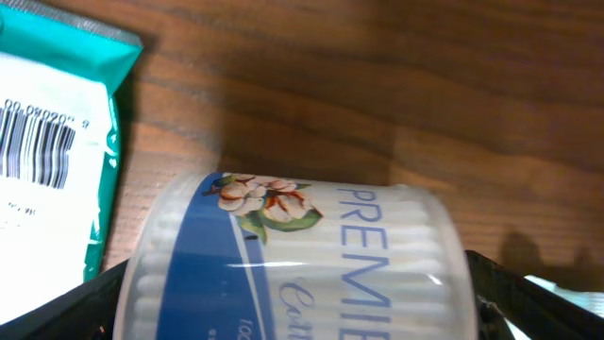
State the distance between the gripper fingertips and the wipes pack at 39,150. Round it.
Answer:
about 11 cm
